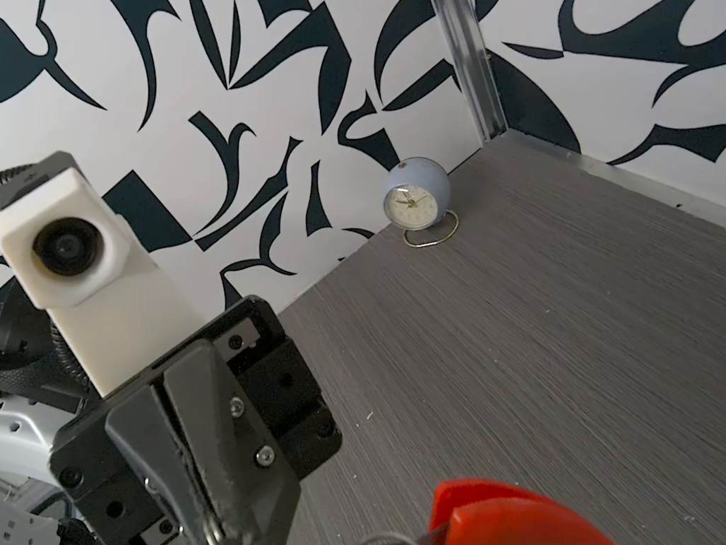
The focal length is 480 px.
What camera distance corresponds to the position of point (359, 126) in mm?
738

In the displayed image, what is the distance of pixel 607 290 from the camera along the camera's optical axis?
54.7 cm

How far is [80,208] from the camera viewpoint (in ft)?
0.428

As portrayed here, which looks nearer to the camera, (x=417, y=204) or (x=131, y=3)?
(x=131, y=3)

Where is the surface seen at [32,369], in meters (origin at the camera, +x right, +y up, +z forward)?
(-0.163, -0.045, 0.204)

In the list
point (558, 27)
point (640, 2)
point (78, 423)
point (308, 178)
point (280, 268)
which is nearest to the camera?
point (78, 423)

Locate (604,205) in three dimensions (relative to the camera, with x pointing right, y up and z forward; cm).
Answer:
(26.0, 6.9, 61.6)

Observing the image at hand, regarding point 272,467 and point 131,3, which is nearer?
point 272,467

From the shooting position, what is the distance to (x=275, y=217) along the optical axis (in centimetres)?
73.9

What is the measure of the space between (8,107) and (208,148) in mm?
253

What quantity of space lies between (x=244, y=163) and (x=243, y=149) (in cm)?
2.0

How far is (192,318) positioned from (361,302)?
0.506 meters

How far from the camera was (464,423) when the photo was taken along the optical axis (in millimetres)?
511

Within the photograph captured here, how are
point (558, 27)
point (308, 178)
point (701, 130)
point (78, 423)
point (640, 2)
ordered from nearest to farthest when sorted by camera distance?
point (78, 423) < point (640, 2) < point (701, 130) < point (558, 27) < point (308, 178)

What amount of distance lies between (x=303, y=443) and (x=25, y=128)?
1.848 ft

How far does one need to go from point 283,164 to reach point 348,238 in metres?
0.179

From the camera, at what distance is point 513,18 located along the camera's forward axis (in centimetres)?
65.5

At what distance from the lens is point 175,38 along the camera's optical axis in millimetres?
562

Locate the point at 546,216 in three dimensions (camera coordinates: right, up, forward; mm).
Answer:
(209, 61, 639)

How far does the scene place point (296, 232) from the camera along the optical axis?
2.527 feet

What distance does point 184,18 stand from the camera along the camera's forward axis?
558mm

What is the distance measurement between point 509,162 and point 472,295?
0.220m

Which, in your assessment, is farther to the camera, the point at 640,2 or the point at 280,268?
the point at 280,268
